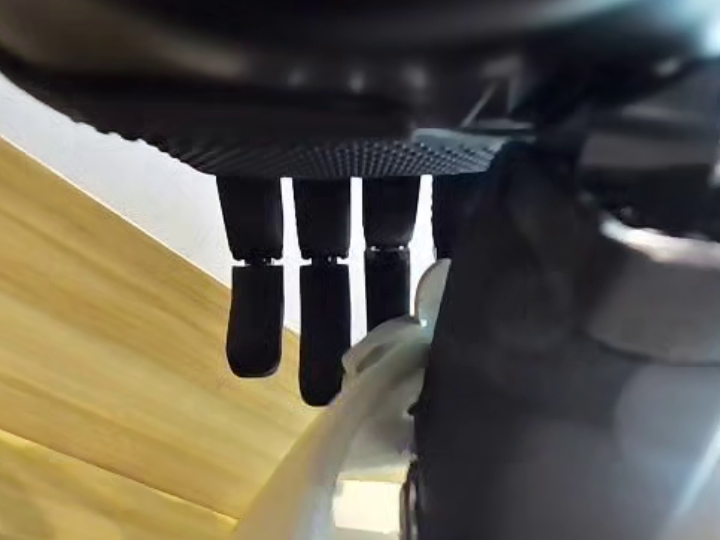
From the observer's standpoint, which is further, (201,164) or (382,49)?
(201,164)

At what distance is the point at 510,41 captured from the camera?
4.7 cm

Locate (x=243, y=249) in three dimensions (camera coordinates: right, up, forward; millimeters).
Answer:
(-34, 6, 129)

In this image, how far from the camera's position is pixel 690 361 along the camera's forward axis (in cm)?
4.5

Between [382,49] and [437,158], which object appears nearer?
[382,49]

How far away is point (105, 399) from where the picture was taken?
13.3 cm

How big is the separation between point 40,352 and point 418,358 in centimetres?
10.9

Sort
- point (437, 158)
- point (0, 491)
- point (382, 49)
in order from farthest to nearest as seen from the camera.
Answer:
1. point (0, 491)
2. point (437, 158)
3. point (382, 49)

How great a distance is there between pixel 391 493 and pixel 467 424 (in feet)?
0.10

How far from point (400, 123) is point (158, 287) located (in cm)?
12.8

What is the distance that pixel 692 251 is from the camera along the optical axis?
4.4 cm

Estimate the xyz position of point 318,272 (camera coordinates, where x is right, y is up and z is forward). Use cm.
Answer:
(-1.3, -0.1, 13.2)

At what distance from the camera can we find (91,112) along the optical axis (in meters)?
0.06

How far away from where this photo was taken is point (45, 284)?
131 mm

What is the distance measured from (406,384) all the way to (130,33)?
0.219 feet

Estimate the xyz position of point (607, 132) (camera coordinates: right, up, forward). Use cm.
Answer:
(2.6, 1.5, 4.8)

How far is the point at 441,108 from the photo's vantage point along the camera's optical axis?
53 mm

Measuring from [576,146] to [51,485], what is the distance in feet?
0.47

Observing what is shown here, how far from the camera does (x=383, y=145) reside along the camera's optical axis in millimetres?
63

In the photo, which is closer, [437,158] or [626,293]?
[626,293]

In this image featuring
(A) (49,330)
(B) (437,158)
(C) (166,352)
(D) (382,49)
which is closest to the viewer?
(D) (382,49)

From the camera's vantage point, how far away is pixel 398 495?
7.5 centimetres

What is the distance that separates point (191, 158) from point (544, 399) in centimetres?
7.2
